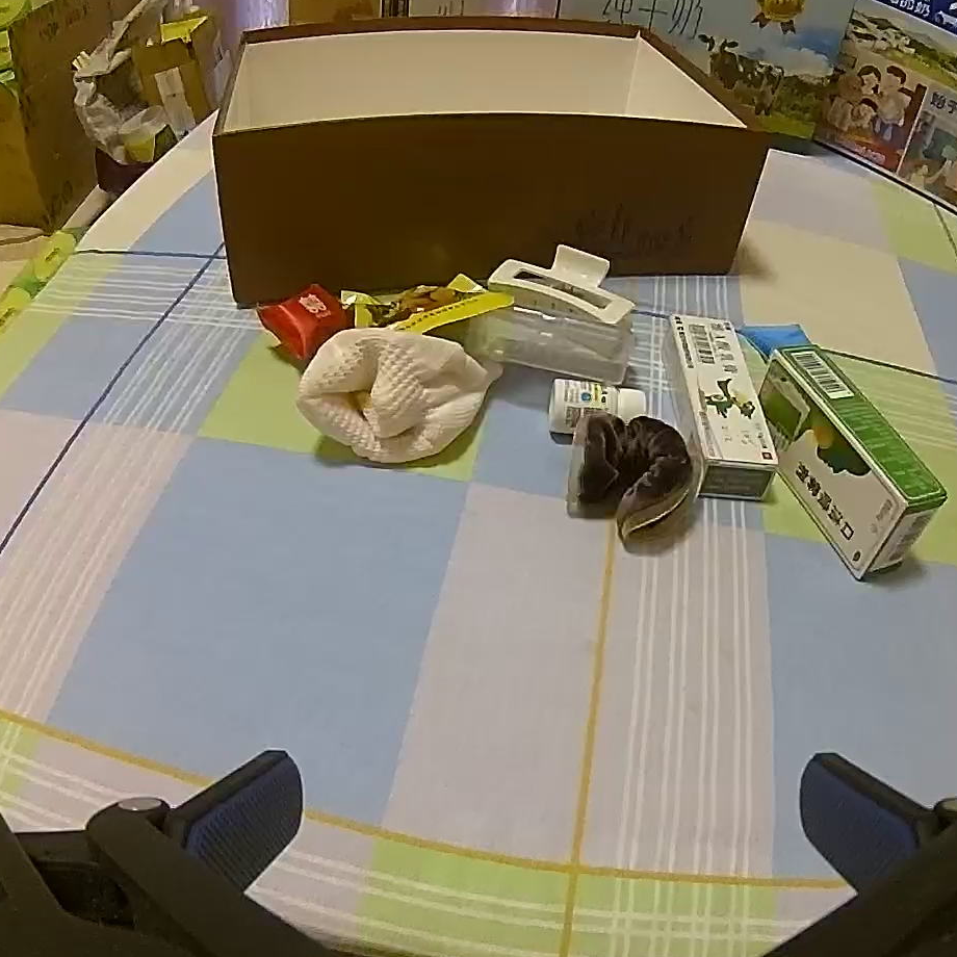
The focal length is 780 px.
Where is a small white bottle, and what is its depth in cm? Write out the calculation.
Position in the image: (574, 396)
Edges: (549, 406), (646, 406)
Size in the image = 646 - 549 = 97 px
Real size ~ 4.8 cm
Depth = focal length * real size / size in the image = 780 * 4.8 / 97 = 38.6 cm
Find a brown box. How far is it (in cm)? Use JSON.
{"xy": [384, 152], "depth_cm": 37.1}
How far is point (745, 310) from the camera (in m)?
0.48
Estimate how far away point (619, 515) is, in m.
0.34
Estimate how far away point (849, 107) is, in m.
0.66
